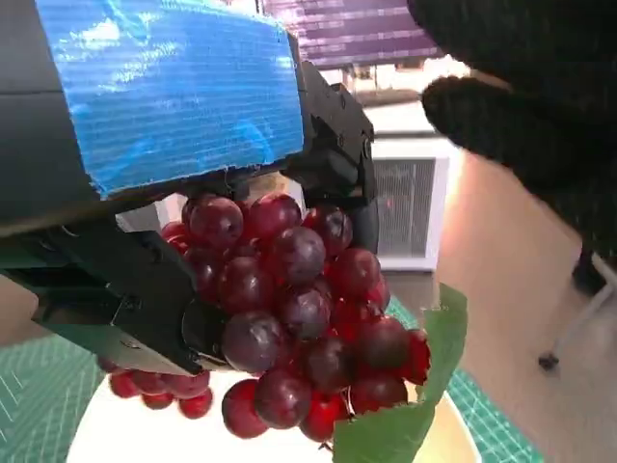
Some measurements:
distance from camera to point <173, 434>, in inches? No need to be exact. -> About 11 inches.
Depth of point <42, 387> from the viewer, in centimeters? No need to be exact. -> 34 centimeters.
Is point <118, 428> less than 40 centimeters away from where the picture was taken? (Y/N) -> Y
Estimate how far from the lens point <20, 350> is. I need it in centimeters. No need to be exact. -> I'd estimate 39 centimeters.
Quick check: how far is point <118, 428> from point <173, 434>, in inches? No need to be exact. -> Roughly 2 inches in a straight line.
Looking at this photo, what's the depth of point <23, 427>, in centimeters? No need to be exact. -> It's about 30 centimeters away.
